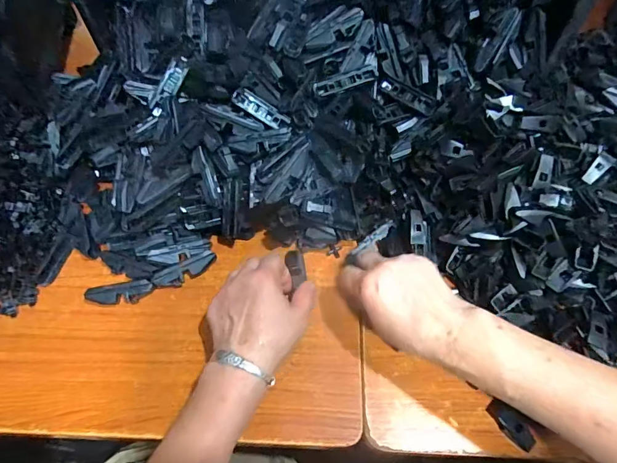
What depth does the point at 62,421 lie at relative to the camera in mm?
386

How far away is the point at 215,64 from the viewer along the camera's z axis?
46.2 cm

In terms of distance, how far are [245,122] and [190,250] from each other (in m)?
0.159

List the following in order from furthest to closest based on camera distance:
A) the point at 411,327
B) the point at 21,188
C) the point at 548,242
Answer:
the point at 21,188, the point at 548,242, the point at 411,327

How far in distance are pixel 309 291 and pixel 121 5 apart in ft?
1.470

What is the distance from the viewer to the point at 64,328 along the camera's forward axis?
1.434 feet

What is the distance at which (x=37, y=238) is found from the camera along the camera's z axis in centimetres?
47.6

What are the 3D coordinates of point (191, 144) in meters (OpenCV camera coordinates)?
(-0.129, -0.097, 0.437)

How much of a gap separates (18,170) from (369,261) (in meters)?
0.465

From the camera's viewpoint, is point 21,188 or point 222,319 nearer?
point 222,319

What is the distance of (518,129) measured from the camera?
0.439m

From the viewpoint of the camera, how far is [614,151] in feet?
1.595

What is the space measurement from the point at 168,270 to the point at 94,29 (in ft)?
1.202

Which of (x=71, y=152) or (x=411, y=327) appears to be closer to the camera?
(x=411, y=327)

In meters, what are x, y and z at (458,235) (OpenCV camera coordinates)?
(0.161, 0.004, 0.424)

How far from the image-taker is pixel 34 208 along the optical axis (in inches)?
19.37

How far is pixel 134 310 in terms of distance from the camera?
44.0cm

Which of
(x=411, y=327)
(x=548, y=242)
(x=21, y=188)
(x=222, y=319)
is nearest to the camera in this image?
(x=411, y=327)

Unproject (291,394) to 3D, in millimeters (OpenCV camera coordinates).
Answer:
(-17, 159, 385)

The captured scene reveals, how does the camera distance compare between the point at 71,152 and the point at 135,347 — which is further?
the point at 71,152

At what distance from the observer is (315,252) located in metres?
0.470

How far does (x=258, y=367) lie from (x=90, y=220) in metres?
0.311

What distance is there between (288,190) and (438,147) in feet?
0.565
